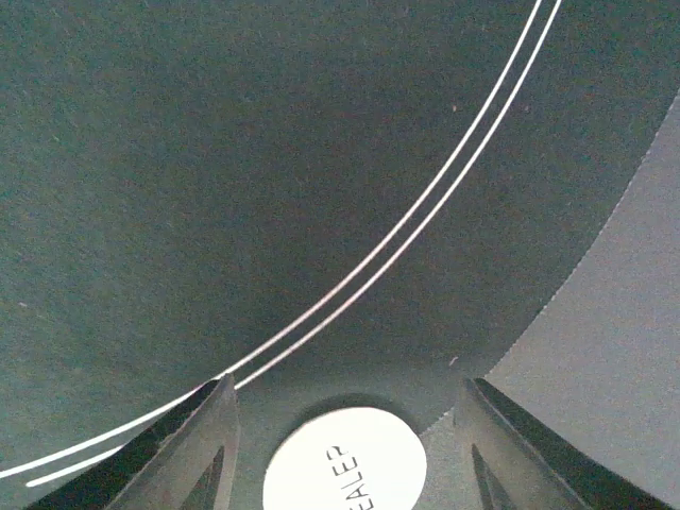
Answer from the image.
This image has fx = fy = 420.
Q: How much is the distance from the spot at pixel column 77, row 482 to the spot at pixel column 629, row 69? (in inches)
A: roughly 6.1 in
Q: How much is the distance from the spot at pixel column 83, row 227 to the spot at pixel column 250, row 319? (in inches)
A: roughly 1.7 in
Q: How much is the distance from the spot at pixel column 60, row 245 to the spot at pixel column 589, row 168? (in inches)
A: roughly 5.5 in
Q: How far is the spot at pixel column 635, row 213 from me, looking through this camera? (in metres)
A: roughly 0.125 m
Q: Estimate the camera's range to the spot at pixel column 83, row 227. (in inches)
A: roughly 3.7 in
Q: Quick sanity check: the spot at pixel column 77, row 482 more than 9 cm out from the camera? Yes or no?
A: no
